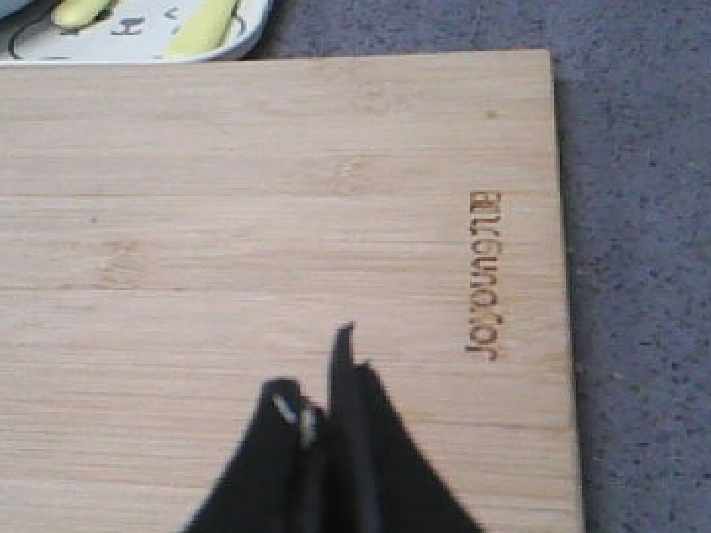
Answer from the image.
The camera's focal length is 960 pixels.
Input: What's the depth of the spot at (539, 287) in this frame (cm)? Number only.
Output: 28.5
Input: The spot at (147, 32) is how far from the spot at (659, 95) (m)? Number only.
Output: 0.226
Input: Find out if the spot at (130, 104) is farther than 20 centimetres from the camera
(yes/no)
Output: yes
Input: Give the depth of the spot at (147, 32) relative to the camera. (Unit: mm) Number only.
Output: 436
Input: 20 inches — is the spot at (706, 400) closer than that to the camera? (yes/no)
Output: yes
